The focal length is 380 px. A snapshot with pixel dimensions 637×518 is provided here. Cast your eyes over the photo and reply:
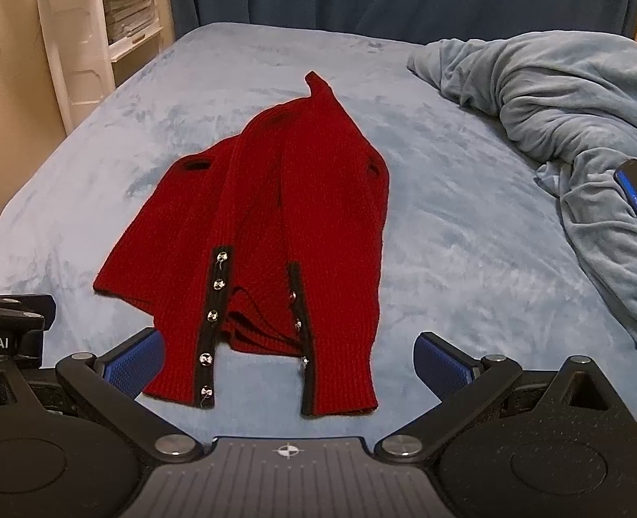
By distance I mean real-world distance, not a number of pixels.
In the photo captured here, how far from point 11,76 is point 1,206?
1.398 feet

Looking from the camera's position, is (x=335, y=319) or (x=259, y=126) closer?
(x=335, y=319)

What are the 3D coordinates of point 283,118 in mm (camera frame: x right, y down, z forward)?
(-63, -258, 669)

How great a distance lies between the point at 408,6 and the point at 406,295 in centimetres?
134.6

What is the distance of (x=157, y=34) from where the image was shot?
1312 millimetres

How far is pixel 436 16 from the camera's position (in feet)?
4.234

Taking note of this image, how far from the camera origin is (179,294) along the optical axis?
41.7 centimetres

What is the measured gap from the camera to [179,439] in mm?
58

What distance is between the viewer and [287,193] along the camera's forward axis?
0.538m

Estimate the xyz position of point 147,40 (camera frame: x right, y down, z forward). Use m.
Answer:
(-0.675, -0.875, 1.250)

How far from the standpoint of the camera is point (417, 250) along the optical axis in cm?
55.0

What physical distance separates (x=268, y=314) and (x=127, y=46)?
1267mm

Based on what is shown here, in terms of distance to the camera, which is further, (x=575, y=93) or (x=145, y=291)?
(x=575, y=93)

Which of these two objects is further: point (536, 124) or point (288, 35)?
point (288, 35)

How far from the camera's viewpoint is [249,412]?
36.2cm

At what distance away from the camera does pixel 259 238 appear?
481 millimetres

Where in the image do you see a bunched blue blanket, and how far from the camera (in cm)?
[602, 144], 54.1 cm

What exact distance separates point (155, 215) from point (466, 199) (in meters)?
0.519
